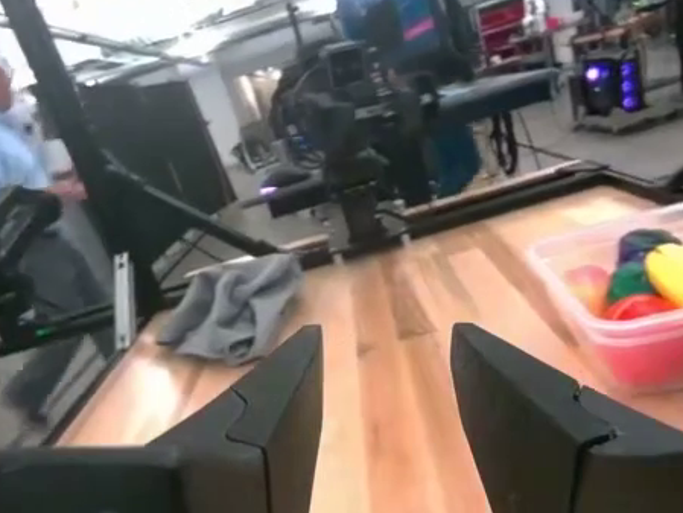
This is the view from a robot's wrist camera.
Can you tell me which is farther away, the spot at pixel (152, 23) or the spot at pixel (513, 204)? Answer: the spot at pixel (152, 23)
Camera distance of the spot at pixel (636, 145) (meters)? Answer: 4.00 meters
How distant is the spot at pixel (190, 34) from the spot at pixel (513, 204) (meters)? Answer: 4.93 meters
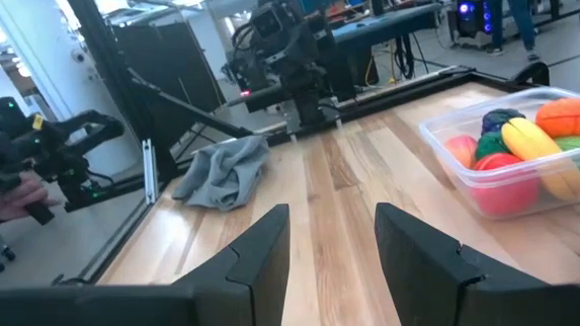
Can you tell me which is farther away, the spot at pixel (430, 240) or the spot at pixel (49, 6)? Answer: the spot at pixel (49, 6)
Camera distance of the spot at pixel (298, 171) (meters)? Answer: 0.59 meters
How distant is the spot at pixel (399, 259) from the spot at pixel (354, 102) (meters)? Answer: 0.75 meters
